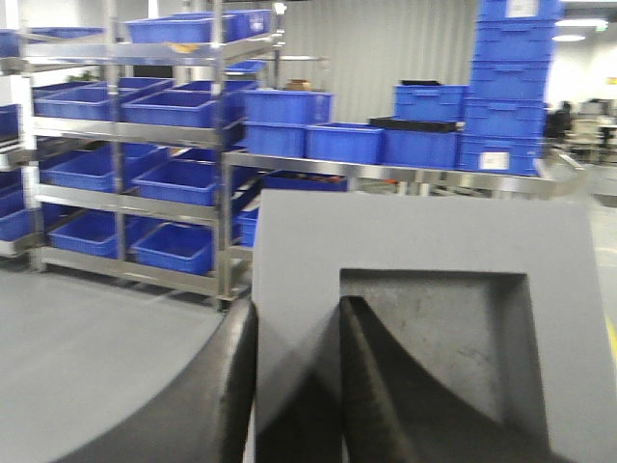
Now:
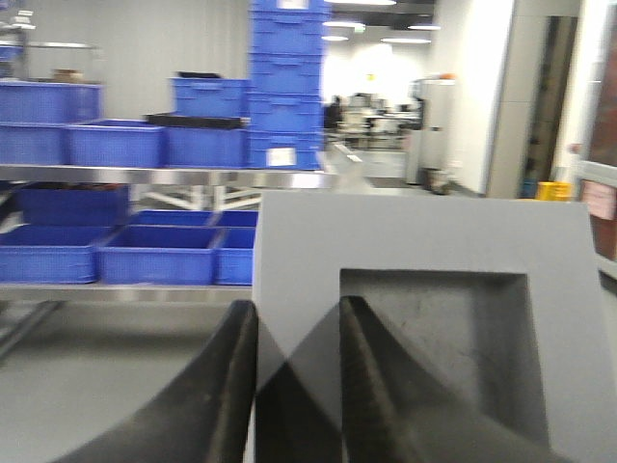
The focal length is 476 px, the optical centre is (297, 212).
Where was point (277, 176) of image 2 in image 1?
[484, 178]
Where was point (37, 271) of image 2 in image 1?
hidden
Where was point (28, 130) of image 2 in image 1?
[279, 129]
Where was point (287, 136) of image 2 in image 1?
[502, 140]
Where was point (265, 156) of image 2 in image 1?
[478, 159]
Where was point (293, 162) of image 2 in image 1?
[506, 166]
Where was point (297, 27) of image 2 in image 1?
[524, 34]
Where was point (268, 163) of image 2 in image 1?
[480, 166]
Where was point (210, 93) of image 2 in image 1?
[429, 98]
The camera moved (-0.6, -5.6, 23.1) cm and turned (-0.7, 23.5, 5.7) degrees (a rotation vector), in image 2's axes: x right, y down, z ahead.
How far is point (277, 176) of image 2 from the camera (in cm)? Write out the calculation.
In image 1: (484, 178)
Lens distortion: small
With the camera's turn undone = (484, 178) rotated by (0.7, -23.5, -5.7) degrees = (276, 167)
Shift in y = 167 - 176 = -9 px, too small to triangulate
Depth by eye ≈ 184.6 cm
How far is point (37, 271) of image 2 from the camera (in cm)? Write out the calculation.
In image 1: hidden, so can't triangulate
Depth by eye ≈ 197.9 cm
